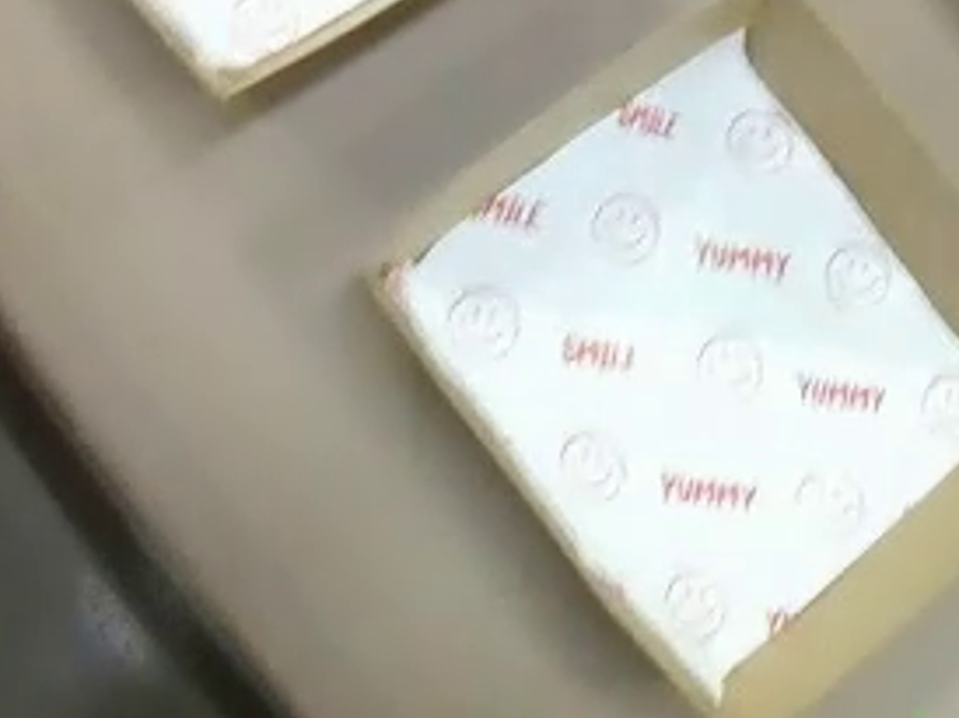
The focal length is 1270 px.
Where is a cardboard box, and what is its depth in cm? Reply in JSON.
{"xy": [796, 54], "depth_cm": 30.8}
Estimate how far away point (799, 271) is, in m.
0.325
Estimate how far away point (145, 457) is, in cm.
29.9
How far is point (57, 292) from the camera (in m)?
0.297
